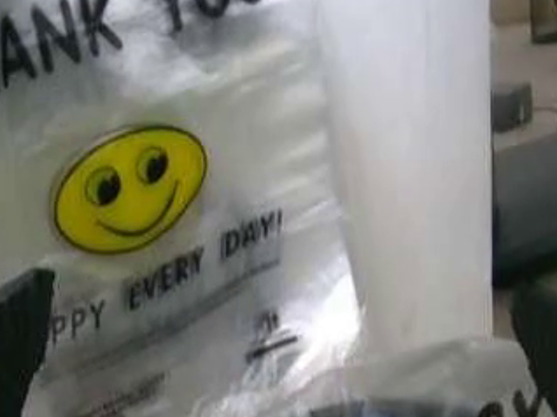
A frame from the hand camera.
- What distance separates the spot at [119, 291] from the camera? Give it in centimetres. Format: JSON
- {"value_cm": 38.7}
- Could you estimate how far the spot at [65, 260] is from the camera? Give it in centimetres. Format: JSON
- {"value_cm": 36.7}
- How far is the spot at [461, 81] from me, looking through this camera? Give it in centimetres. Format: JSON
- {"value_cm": 68.7}
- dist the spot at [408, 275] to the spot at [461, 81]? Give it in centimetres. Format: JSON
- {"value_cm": 17.8}
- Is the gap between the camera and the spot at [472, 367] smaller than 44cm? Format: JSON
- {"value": true}
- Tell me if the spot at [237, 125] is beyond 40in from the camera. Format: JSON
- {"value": false}
